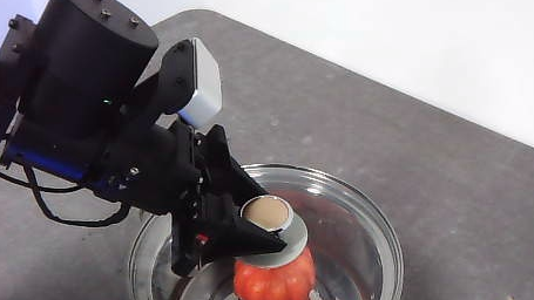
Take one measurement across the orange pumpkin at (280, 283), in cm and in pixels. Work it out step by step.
Physical size ≈ 7.9 cm
Edge pixels: (235, 292), (314, 277)
Size in the image = sqrt((314 - 235)^2 + (292 - 277)^2) = 80 px
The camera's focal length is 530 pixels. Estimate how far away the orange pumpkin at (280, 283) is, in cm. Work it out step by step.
Distance = focal length * physical size / size in the image = 530 * 7.9 / 80 = 52.3 cm
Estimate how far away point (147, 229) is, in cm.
49.0
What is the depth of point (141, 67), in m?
0.328
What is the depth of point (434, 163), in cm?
77.2
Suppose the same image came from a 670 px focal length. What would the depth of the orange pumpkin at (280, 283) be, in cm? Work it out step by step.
Distance = focal length * physical size / size in the image = 670 * 7.9 / 80 = 66.2 cm
